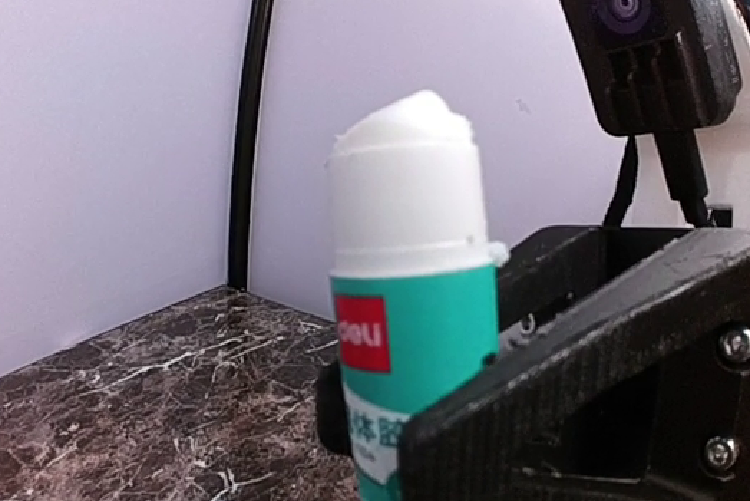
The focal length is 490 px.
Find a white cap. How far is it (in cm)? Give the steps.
Position in the image: (406, 167)
Opposite edges: (332, 192), (481, 177)
Apparent size = √((481 - 332)² + (192 - 177)²) = 150 px
Actual size ≈ 1.9 cm
Distance from the camera = focal length × actual size / apparent size = 490 × 1.9 / 150 = 6.2 cm
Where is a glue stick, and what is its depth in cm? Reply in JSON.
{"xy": [416, 257], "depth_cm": 6.0}
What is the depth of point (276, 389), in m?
0.595
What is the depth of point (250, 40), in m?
0.794
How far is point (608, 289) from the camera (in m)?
0.076
